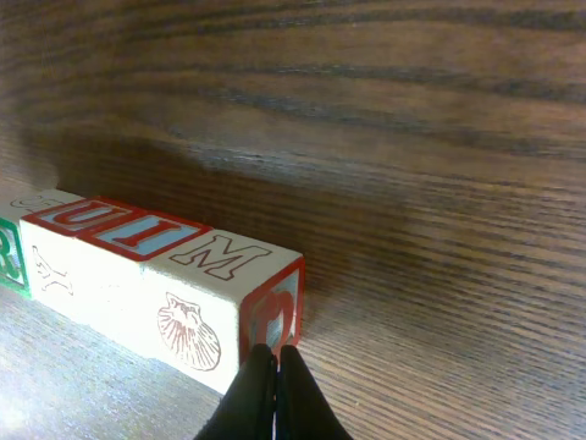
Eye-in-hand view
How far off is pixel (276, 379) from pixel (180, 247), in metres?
Roughly 0.044 m.
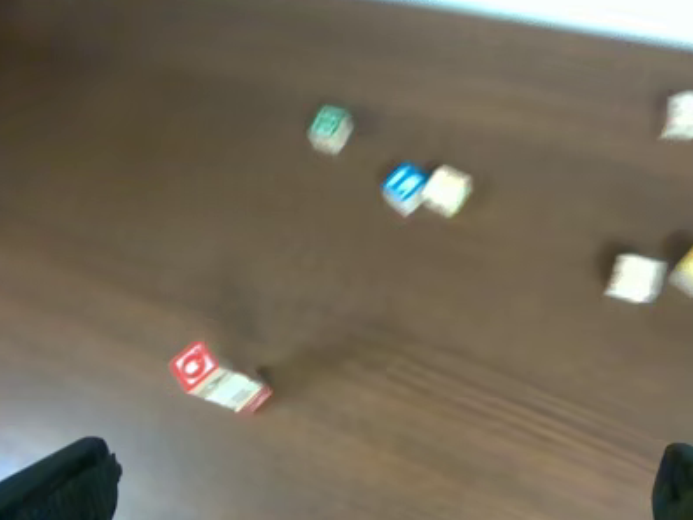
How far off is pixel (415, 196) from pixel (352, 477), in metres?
Roughly 0.262 m.
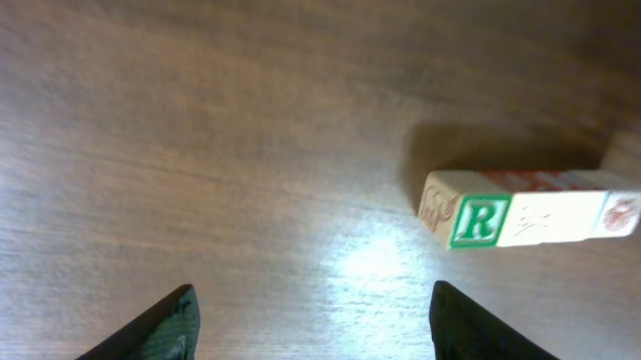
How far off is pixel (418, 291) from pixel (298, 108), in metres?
Roughly 0.139 m.
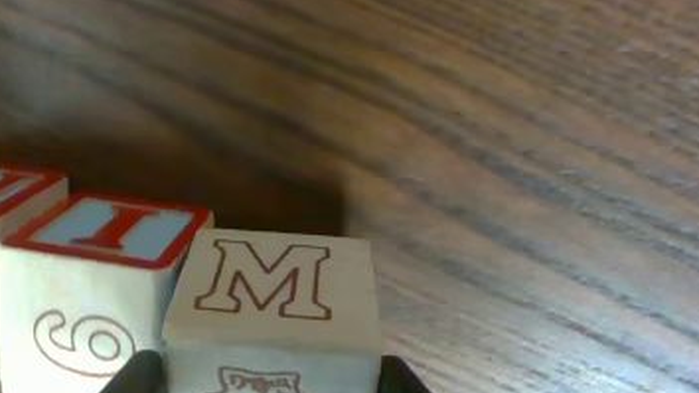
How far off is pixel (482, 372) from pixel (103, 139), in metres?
Roughly 0.088 m.
